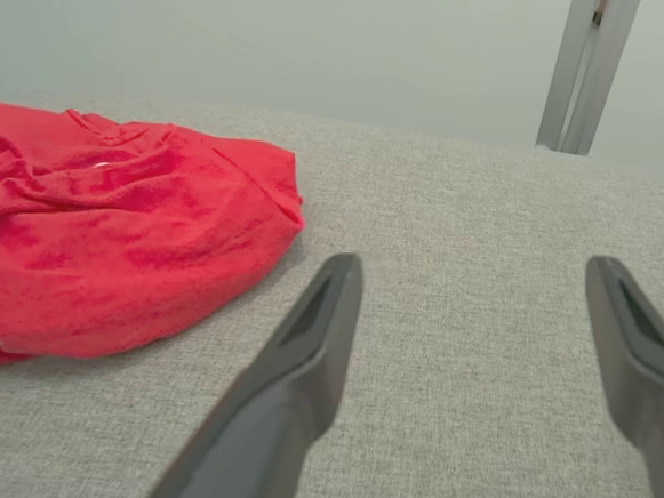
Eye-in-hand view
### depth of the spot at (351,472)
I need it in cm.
20.2 centimeters

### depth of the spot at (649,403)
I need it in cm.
7.0 centimeters

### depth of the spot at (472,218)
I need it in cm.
32.9 centimeters

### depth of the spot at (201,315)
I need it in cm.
25.4 centimeters

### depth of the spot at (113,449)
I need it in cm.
21.4 centimeters

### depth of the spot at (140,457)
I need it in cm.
21.1 centimeters

